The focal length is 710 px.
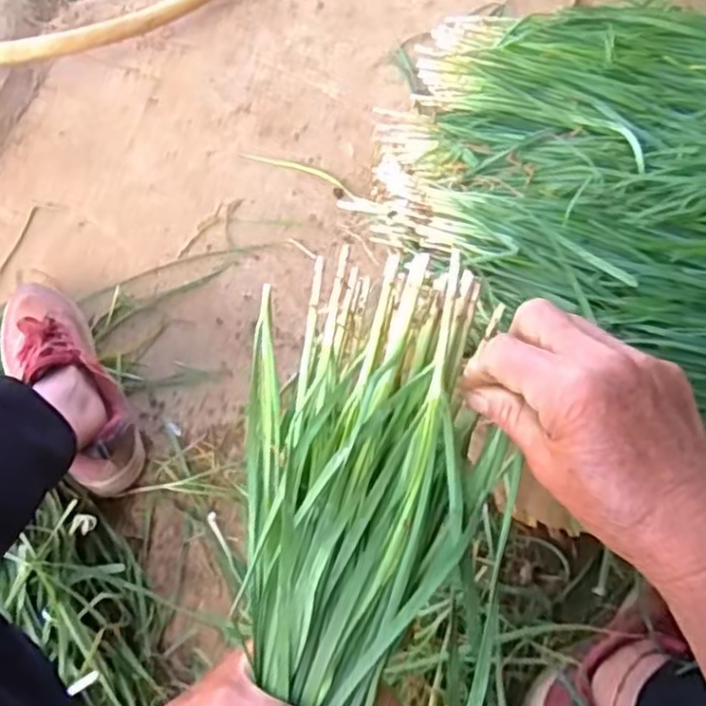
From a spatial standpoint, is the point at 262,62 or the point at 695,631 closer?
the point at 695,631

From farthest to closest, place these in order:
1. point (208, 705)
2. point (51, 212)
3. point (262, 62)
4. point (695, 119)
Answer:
point (262, 62) > point (51, 212) > point (695, 119) > point (208, 705)

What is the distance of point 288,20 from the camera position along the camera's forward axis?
1.09 m

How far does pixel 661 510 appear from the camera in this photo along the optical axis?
29.4 centimetres

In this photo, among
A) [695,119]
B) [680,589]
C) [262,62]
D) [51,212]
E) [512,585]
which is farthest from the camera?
[262,62]

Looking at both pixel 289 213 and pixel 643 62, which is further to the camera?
pixel 289 213

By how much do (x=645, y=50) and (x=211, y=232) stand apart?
55.5 centimetres

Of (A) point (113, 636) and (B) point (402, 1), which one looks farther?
(B) point (402, 1)

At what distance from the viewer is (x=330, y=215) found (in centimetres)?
96.9

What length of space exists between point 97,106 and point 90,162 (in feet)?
0.37

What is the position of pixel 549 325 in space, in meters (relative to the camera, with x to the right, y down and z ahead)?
(0.088, -0.014, 0.334)

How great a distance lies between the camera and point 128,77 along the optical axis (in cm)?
102.7

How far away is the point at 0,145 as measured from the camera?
95.0 centimetres

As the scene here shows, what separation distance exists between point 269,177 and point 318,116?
135mm

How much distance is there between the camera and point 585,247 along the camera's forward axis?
0.59 meters

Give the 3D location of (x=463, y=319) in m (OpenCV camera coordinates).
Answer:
(0.057, -0.020, 0.385)

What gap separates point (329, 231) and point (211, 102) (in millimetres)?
283

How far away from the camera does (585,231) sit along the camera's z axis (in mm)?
591

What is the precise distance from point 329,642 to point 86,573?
1.440ft

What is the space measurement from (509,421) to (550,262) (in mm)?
255

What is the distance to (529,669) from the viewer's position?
2.521 ft

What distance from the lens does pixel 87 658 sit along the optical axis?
66.6 centimetres

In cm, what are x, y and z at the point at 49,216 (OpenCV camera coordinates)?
(-41.4, -18.6, 91.5)
